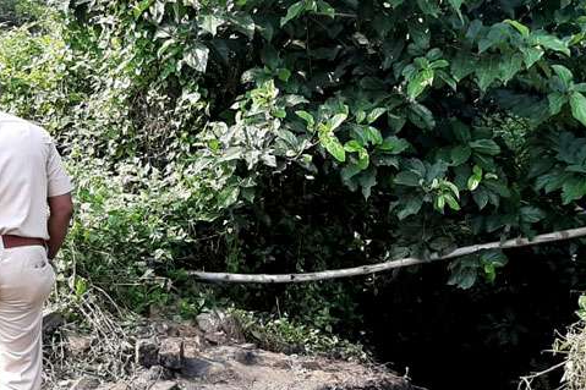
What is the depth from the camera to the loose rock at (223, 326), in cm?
467.2
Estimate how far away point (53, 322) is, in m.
4.078
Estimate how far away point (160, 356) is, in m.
4.051
